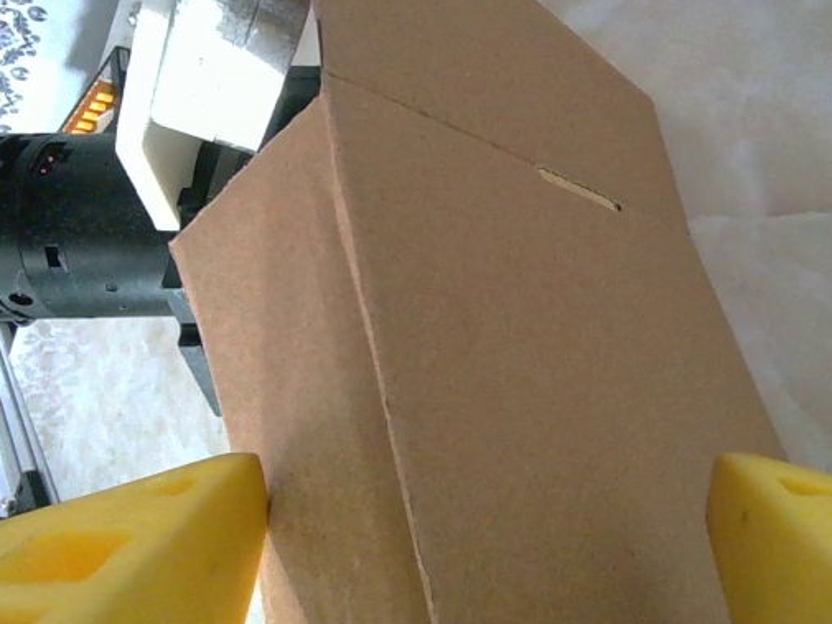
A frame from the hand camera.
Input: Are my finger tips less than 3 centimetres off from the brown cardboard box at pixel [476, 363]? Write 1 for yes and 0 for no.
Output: 1
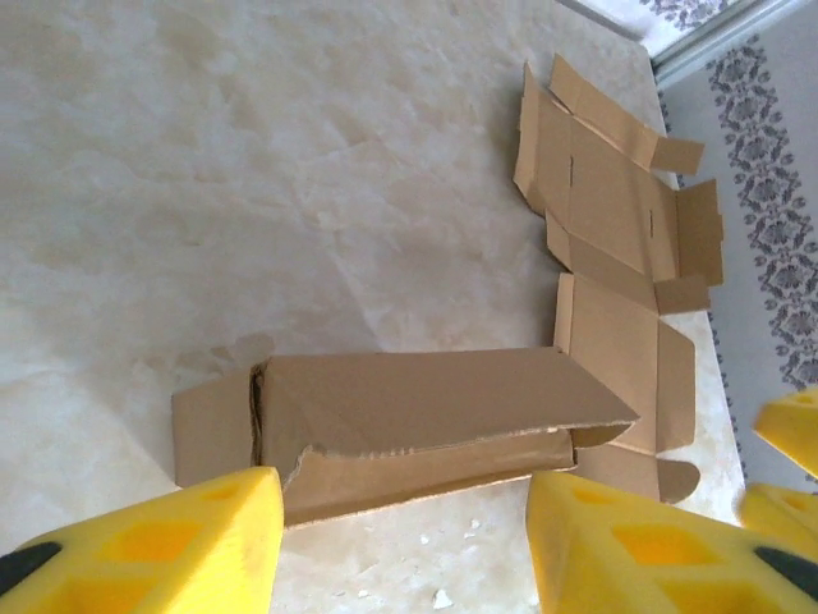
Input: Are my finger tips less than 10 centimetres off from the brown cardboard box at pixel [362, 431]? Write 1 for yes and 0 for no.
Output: 1
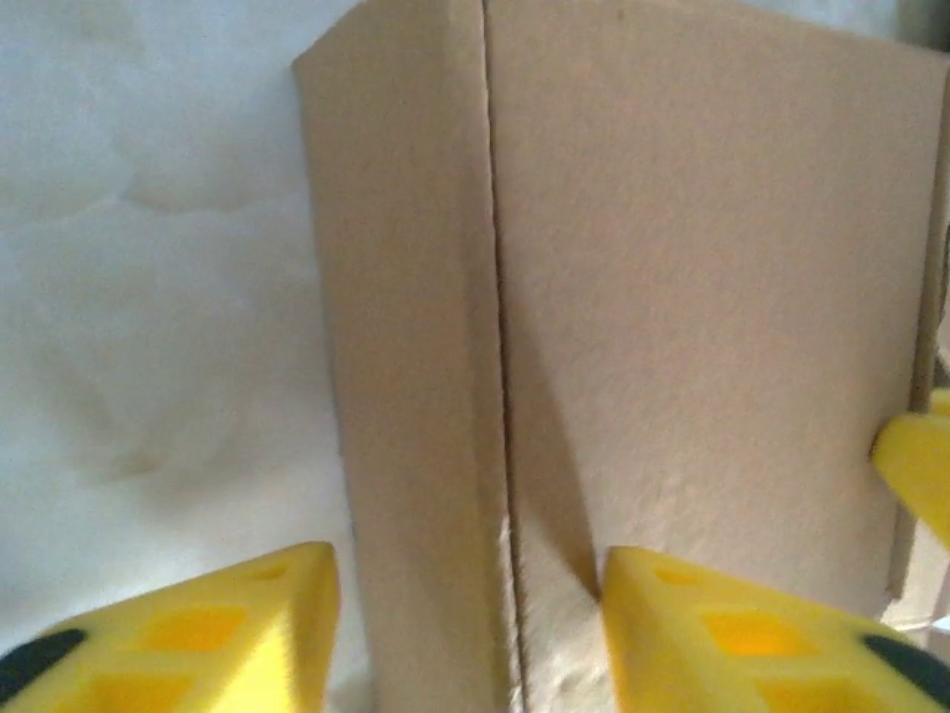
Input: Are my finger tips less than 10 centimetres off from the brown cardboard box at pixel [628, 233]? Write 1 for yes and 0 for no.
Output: 1
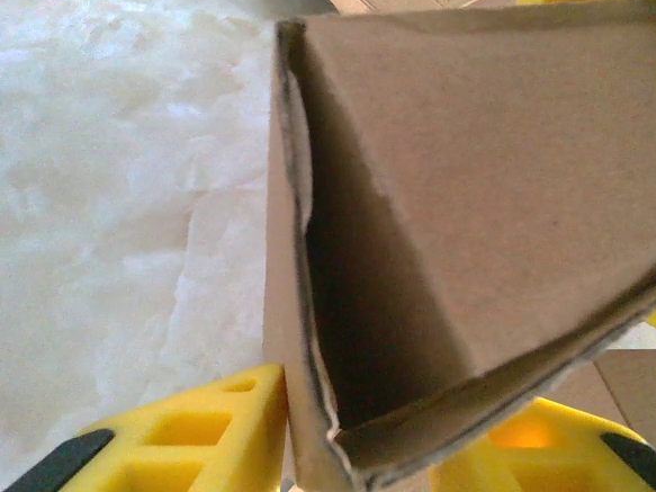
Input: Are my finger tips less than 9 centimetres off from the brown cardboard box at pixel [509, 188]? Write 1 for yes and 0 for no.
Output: 1
